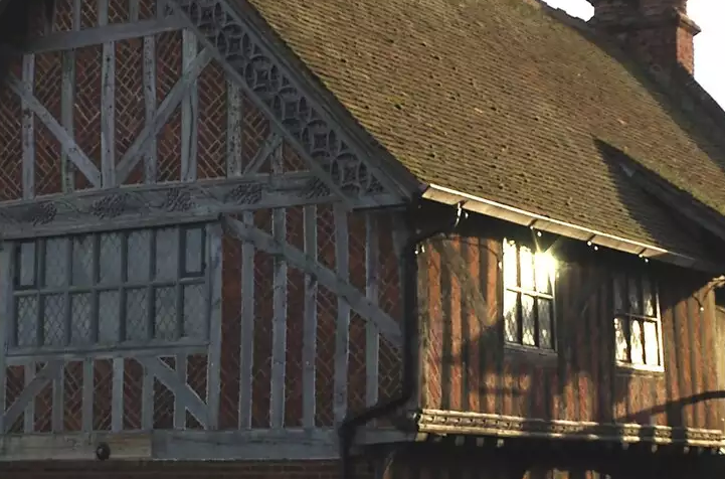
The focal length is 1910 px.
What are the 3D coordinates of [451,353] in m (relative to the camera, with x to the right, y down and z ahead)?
(0.83, 1.05, 17.66)

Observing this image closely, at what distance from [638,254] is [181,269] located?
484cm

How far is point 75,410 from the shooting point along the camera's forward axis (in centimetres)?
1923

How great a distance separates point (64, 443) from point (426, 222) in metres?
4.55

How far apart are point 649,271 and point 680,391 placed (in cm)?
155

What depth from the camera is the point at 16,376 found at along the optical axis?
1977 cm

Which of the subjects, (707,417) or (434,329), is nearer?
(434,329)

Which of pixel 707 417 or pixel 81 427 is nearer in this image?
pixel 81 427

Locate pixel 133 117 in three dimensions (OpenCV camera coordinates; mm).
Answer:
(-2305, -1229, 19218)

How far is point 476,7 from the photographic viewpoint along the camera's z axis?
2518 cm

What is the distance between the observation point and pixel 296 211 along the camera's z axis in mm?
17967

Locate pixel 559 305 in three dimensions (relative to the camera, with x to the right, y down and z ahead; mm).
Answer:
(2013, 672, 19559)

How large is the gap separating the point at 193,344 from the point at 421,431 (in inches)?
107

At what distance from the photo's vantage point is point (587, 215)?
19562mm

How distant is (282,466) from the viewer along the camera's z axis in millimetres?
17687

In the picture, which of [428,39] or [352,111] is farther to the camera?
[428,39]

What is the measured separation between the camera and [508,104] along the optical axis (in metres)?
21.7

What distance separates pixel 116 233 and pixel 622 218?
17.7 feet

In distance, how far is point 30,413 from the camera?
1954cm

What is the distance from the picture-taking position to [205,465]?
59.6 feet

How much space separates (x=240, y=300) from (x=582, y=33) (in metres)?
13.0
